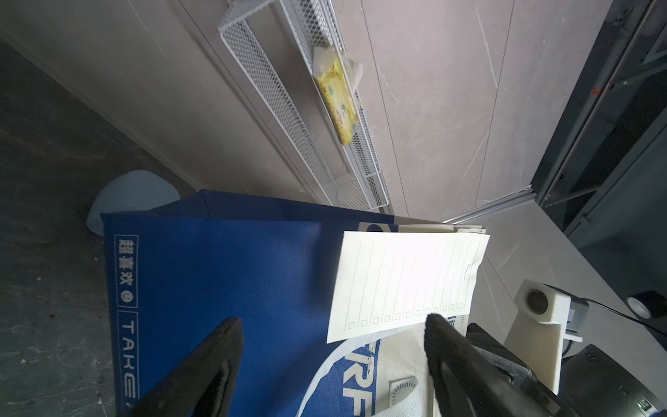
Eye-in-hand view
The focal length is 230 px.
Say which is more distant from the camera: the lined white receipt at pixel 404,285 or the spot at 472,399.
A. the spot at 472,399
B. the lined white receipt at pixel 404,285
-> B
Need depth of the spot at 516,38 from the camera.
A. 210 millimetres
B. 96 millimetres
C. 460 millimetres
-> C
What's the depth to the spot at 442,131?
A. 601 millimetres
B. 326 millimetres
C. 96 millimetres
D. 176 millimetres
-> A
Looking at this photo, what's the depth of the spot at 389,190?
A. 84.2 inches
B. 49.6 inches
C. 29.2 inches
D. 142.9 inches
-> C
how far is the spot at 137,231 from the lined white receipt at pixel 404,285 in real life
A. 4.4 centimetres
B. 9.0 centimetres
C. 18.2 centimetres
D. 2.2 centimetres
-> C
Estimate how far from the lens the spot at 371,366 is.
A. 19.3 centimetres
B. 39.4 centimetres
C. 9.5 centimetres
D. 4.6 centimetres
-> A
